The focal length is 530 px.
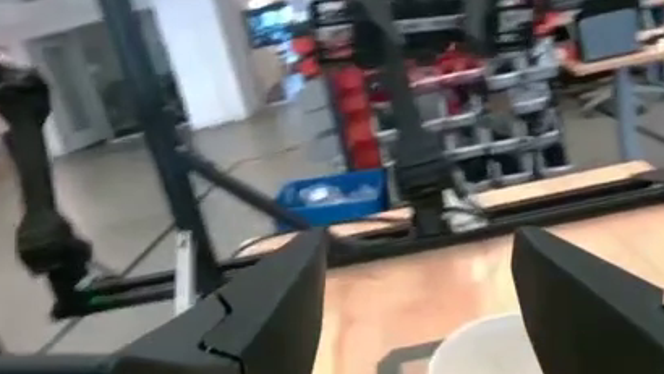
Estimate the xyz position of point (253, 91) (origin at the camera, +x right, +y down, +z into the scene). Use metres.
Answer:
(-0.818, -1.010, 5.554)

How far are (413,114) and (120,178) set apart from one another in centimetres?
521.1

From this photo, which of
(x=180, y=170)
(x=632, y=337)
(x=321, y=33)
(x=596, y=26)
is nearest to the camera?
(x=632, y=337)

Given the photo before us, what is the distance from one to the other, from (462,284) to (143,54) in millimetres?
542

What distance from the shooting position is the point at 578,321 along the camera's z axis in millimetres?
78

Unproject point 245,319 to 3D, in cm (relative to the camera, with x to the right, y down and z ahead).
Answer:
(-1.1, 1.7, 6.8)

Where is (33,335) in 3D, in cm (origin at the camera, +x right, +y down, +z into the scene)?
(-149.6, 74.4, 277.3)

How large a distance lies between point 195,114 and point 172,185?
5.05 metres

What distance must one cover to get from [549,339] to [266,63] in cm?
559.1

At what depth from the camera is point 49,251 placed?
84.9cm

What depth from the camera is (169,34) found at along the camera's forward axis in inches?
213.30

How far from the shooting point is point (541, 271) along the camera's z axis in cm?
9.0

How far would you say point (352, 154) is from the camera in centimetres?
282.5

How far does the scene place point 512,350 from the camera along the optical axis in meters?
0.47

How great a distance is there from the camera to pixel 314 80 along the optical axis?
2910 mm

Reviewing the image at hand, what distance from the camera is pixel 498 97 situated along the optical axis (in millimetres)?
2273

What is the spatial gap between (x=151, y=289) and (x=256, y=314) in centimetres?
87.5

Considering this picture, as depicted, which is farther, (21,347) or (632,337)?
(21,347)

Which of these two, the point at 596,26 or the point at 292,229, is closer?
the point at 292,229

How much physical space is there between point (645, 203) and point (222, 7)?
203.62 inches

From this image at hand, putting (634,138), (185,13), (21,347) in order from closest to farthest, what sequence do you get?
(634,138), (21,347), (185,13)

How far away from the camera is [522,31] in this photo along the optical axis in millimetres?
409

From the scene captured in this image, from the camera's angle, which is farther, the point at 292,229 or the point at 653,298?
the point at 292,229
